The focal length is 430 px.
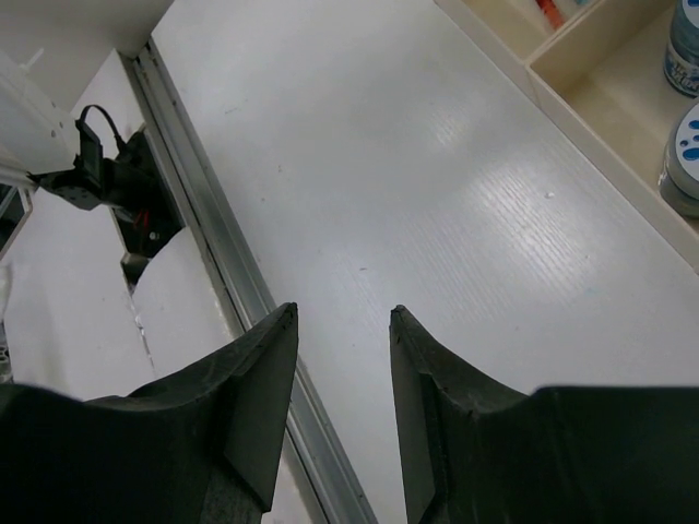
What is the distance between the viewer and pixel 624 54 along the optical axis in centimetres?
31.8

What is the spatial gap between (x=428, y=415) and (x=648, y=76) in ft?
1.148

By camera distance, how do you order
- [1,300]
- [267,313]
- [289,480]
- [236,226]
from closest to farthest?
[289,480]
[267,313]
[236,226]
[1,300]

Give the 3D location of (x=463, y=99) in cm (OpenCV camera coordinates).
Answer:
(9.4, -14.3, 38.5)

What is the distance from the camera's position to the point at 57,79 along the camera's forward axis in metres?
0.713

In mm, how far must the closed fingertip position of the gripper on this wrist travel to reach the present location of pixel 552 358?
233

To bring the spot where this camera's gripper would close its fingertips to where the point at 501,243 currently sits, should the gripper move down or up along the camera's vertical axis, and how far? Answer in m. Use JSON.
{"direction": "up", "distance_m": 0.031}

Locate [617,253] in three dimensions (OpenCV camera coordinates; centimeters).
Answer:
(18.6, -0.4, 30.6)

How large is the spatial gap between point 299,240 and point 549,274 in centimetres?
25.0

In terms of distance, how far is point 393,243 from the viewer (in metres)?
0.401

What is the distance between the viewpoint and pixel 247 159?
0.521 m

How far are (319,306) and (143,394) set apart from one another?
0.362m

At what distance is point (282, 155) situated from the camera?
491 millimetres

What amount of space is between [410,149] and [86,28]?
0.609 m

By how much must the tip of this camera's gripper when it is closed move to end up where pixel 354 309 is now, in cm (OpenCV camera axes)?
(0.1, 3.0, 26.4)

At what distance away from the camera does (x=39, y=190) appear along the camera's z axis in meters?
0.796

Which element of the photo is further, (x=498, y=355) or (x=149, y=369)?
(x=149, y=369)

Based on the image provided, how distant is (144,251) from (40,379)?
1.095 ft

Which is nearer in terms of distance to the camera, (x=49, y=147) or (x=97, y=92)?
(x=49, y=147)

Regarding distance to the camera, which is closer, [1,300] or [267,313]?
[267,313]

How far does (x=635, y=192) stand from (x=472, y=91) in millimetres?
170

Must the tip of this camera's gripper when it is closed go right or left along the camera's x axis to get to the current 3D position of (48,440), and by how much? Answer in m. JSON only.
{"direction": "left", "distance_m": 0.021}

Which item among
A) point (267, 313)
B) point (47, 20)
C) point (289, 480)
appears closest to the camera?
point (289, 480)

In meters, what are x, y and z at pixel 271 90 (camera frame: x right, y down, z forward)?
(-0.106, -0.203, 0.515)

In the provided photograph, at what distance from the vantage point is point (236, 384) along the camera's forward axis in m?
0.080

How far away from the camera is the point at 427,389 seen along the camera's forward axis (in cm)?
7.8

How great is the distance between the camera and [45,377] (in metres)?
0.695
